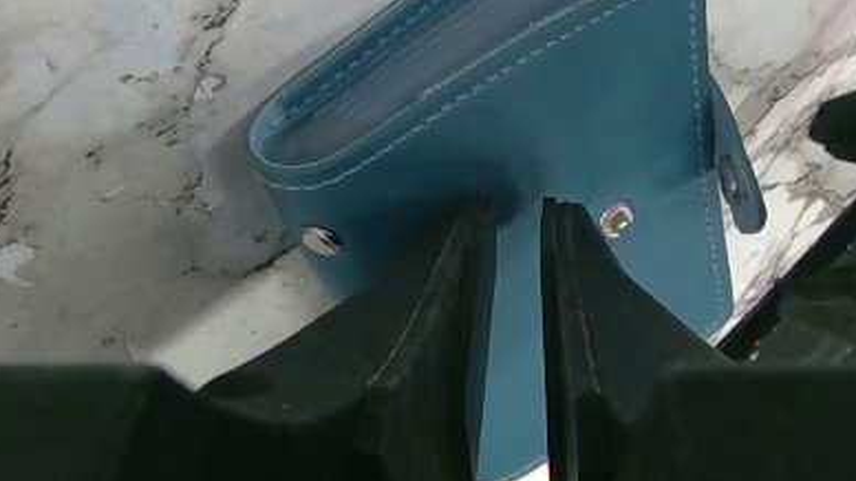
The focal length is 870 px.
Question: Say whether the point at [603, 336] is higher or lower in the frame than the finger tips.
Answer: Lower.

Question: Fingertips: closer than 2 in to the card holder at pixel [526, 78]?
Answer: Yes.

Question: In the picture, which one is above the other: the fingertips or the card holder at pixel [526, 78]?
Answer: The card holder at pixel [526, 78].

